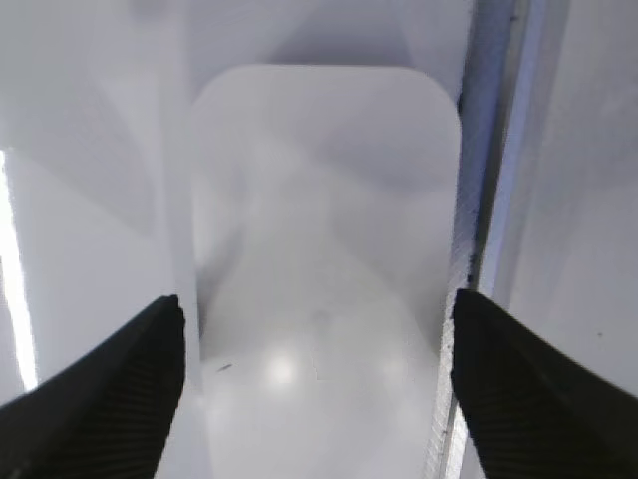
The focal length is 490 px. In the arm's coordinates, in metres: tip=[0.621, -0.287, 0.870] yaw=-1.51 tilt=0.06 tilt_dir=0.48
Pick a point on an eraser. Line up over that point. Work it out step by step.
Eraser: pixel (321, 249)
Spot straight below the gripper: (316, 305)
Error right in the picture ≈ 0.001 m
Error up in the picture ≈ 0.015 m
Picture right, in the arm's axes = (cos(yaw), sin(yaw)) = (cos(-1.51), sin(-1.51)) = (0.061, -0.998)
Picture up, in the arm's axes = (-sin(yaw), cos(yaw)) = (0.998, 0.061)
Move = error right × picture right + error up × picture up = 0.001 × (0.061, -0.998) + 0.015 × (0.998, 0.061) = (0.015, 0.000) m
Goal = tip + move = (0.621, -0.287) + (0.015, 0.000) = (0.636, -0.287) m
Distance to move = √(0.015² + 0.000²) = 0.015 m
Lined up before moving (within 0.02 m)? 0.015 < 0.02, so yes
